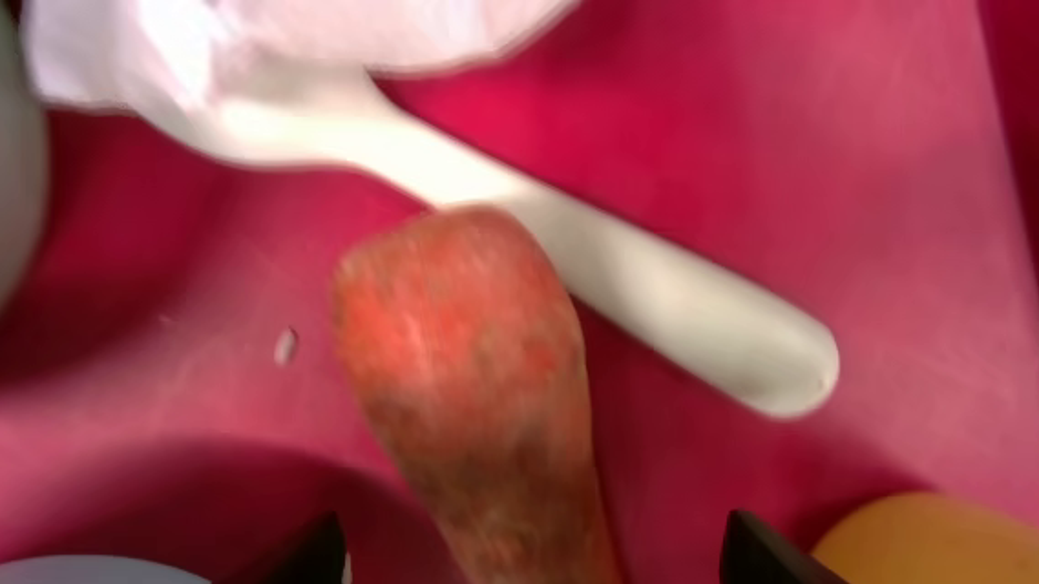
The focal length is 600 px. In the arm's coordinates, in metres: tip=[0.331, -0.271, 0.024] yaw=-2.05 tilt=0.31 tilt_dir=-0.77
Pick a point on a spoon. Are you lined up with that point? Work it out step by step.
Spoon: at (307, 117)
Where the gripper would land: (530, 535)
Offset right in the picture ≈ -0.036 m
Offset up in the picture ≈ 0.068 m
Picture right, in the arm's axes = (cos(yaw), sin(yaw)) = (cos(-2.05), sin(-2.05)) = (-0.461, -0.887)
Picture up, in the arm's axes = (-sin(yaw), cos(yaw)) = (0.887, -0.461)
Move = offset right × picture right + offset up × picture up = -0.036 × (-0.461, -0.887) + 0.068 × (0.887, -0.461) = (0.077, 0.001) m
Target = tip + move = (0.331, -0.271) + (0.077, 0.001) = (0.408, -0.270) m
Length of the move = √(0.077² + 0.001²) = 0.077 m
Lined up (within 0.02 m)? 0.077 ≥ 0.02, so no
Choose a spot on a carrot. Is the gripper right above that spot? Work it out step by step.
Carrot: at (461, 349)
Where the gripper would land: (530, 535)
Offset right in the picture ≈ -0.010 m
Offset up in the picture ≈ 0.033 m
Picture right, in the arm's axes = (cos(yaw), sin(yaw)) = (cos(-2.05), sin(-2.05)) = (-0.461, -0.887)
Picture up, in the arm's axes = (-sin(yaw), cos(yaw)) = (0.887, -0.461)
Move = offset right × picture right + offset up × picture up = -0.010 × (-0.461, -0.887) + 0.033 × (0.887, -0.461) = (0.034, -0.006) m
Target = tip + move = (0.331, -0.271) + (0.034, -0.006) = (0.365, -0.277) m
Length of the move = √(0.034² + (-0.006)²) = 0.035 m
Lined up (within 0.02 m)? 0.035 ≥ 0.02, so no
